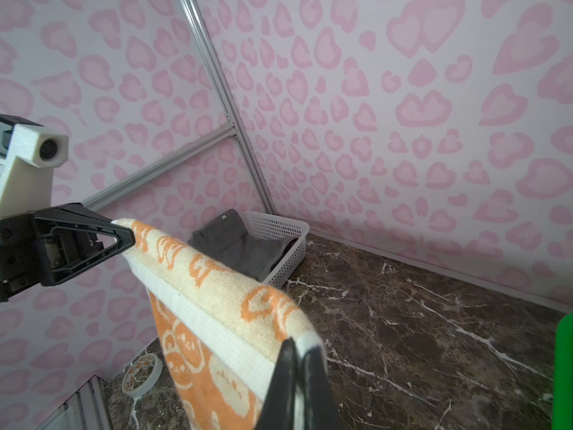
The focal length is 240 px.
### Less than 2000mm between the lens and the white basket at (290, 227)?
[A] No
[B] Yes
B

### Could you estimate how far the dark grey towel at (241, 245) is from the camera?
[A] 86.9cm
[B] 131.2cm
A

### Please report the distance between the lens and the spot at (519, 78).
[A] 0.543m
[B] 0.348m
B

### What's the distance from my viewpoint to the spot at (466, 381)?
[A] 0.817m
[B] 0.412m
B

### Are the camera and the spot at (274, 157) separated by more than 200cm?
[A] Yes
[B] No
B

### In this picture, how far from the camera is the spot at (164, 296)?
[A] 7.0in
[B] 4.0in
A

